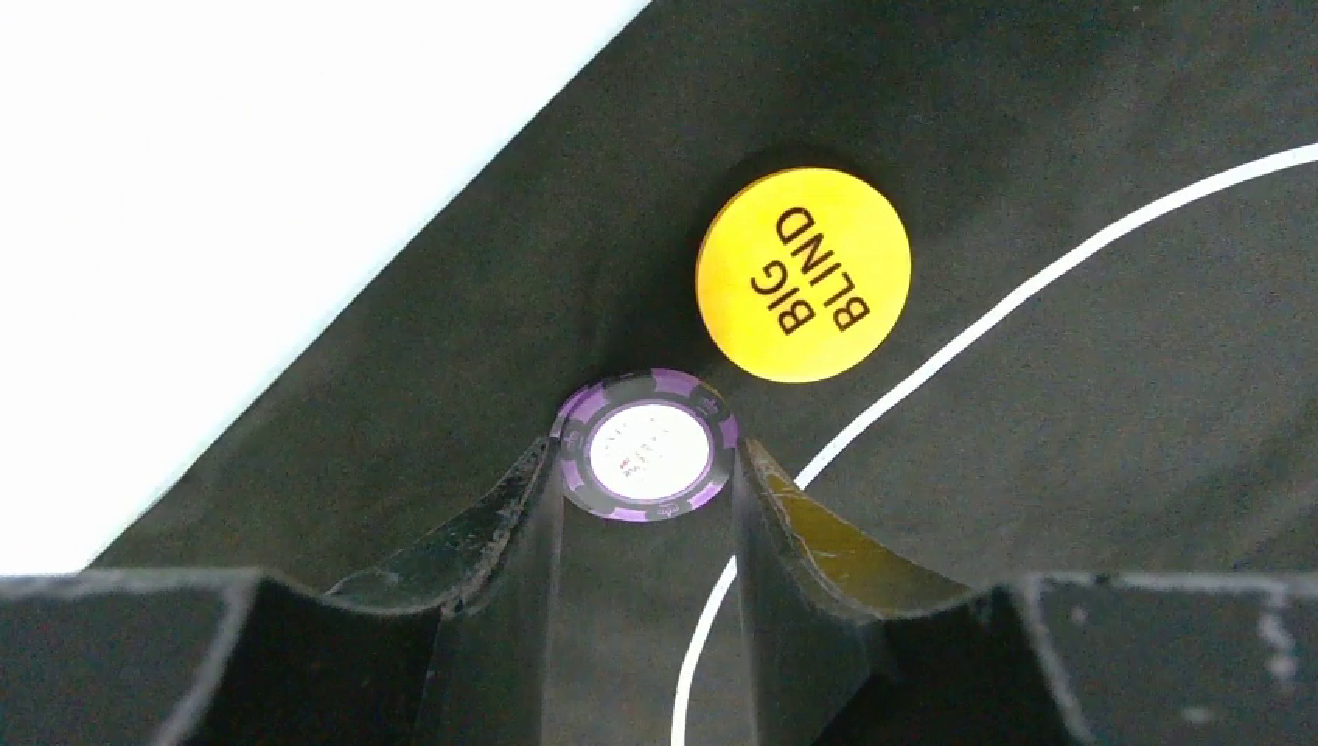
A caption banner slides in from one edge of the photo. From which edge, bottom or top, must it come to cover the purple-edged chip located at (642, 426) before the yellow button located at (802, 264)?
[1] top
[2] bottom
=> [2] bottom
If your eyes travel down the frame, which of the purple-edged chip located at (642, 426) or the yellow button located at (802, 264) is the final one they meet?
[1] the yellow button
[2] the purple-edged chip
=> [2] the purple-edged chip
